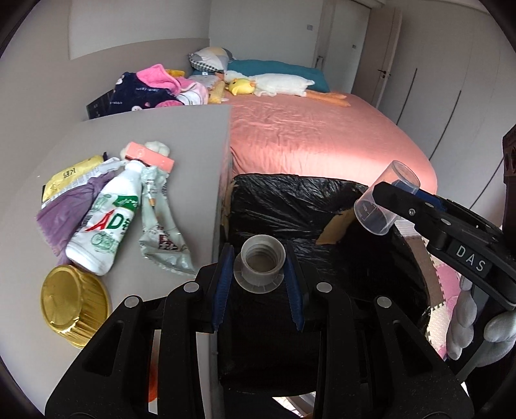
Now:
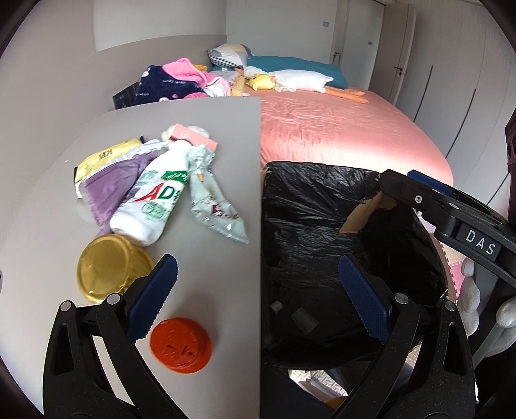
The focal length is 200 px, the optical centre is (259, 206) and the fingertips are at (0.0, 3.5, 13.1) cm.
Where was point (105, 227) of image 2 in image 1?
[63, 256]
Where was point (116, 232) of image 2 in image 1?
[72, 262]
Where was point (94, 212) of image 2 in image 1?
[49, 244]
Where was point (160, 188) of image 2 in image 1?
[110, 216]
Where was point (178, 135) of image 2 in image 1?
[132, 155]
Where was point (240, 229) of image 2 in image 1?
[186, 262]
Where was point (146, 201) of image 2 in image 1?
[96, 231]
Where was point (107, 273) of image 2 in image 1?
[64, 304]
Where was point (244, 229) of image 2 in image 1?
[191, 262]
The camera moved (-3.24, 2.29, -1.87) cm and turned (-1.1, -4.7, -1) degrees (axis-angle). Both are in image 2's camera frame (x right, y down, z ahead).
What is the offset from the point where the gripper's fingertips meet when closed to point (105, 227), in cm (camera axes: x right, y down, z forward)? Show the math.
Same point in image 1: (63, 256)
Lens distortion: too large to triangulate
Depth by eye ≈ 15.5 cm
Right of the camera ≈ -15.3 cm
Down from the camera ≈ 2.1 cm
From the fingertips = (right, down, depth) − fingertips = (-15.3, 2.1, 15.5) − (0.0, 3.5, 13.1) = (-15.3, -1.4, 2.4) cm
If I closed now, would that point be between the fingertips? no
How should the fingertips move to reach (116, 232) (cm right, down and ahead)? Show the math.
Same point in image 1: (72, 262)
Lens distortion: too large to triangulate
Depth by eye ≈ 15.0 cm
Right of the camera ≈ -13.3 cm
Down from the camera ≈ 2.4 cm
From the fingertips = (right, down, depth) − fingertips = (-13.3, 2.4, 15.0) − (0.0, 3.5, 13.1) = (-13.3, -1.1, 1.9) cm
If I closed now, would that point be between the fingertips? no
